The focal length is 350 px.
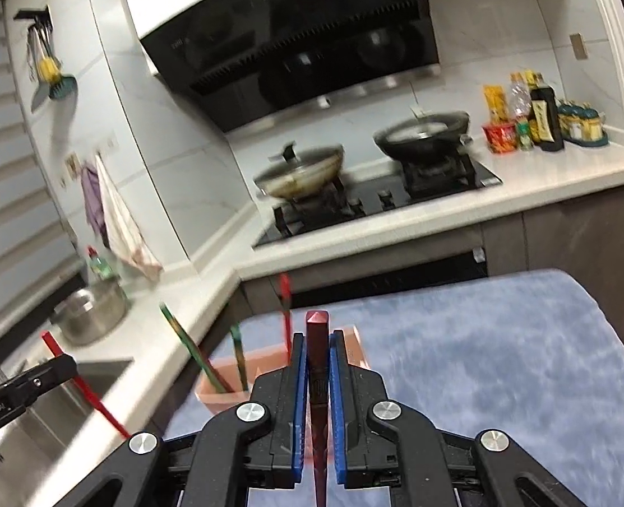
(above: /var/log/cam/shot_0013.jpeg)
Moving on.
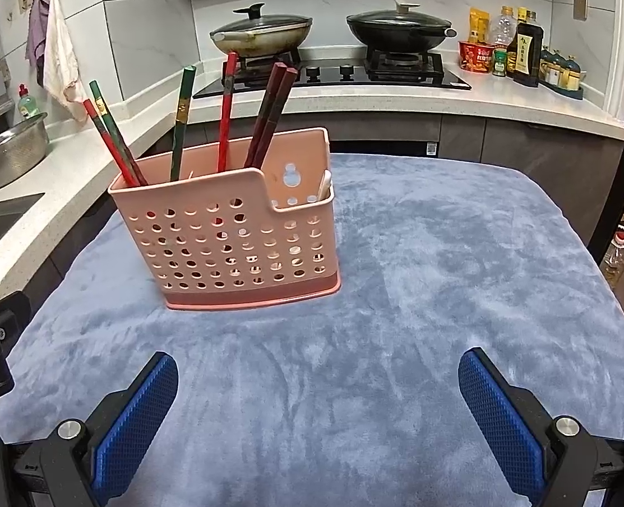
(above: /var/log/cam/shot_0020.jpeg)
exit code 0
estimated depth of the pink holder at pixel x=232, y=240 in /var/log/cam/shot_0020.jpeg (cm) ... 28
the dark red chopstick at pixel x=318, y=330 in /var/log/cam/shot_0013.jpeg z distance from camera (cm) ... 10
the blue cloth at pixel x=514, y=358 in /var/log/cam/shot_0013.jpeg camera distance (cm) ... 38
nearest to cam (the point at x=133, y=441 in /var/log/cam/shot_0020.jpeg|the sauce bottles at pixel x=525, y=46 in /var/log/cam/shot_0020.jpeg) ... point at x=133, y=441 in /var/log/cam/shot_0020.jpeg
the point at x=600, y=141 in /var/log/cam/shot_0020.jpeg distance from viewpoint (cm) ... 70
